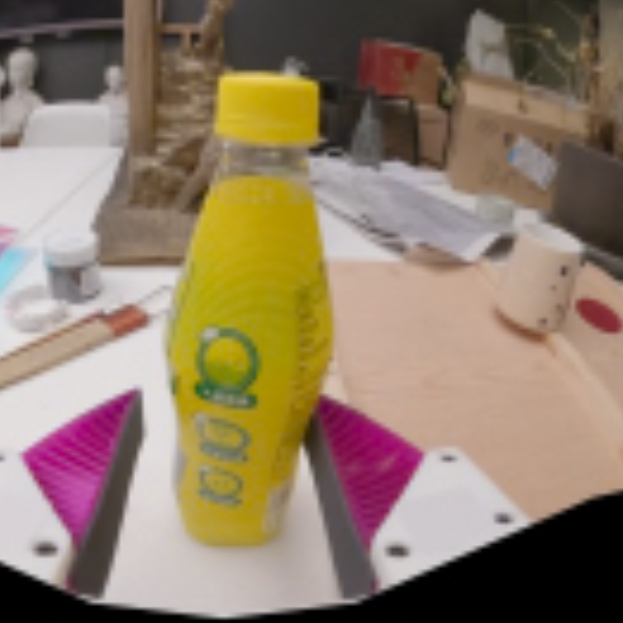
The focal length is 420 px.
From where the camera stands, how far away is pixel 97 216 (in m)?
0.49

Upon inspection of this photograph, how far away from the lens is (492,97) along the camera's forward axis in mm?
853

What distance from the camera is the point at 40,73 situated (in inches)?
71.58

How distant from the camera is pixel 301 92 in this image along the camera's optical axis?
4.10 inches

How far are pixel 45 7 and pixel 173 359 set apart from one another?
2.64 meters

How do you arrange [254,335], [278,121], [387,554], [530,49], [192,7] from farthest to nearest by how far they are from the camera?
[530,49] → [192,7] → [254,335] → [278,121] → [387,554]

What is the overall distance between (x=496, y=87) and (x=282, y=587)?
1172mm

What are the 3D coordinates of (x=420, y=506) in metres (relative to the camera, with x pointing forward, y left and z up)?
(0.094, -0.030, -0.050)

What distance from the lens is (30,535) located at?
65mm

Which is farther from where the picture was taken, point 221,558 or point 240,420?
point 221,558

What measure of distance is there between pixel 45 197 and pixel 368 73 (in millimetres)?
1940

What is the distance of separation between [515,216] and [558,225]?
6.32 inches

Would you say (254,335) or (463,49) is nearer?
(254,335)

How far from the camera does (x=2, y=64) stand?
1.69m

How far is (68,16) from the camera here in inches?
63.58

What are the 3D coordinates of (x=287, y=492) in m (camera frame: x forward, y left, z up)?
(0.188, 0.007, -0.088)

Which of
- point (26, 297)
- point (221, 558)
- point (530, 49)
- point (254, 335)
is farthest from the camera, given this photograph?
point (530, 49)

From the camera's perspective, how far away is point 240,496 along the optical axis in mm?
168

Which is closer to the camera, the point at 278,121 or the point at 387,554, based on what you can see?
the point at 387,554

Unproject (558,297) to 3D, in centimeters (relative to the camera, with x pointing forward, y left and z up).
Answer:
(38.6, -26.8, 0.2)

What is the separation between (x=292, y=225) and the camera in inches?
4.74

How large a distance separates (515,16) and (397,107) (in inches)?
71.75
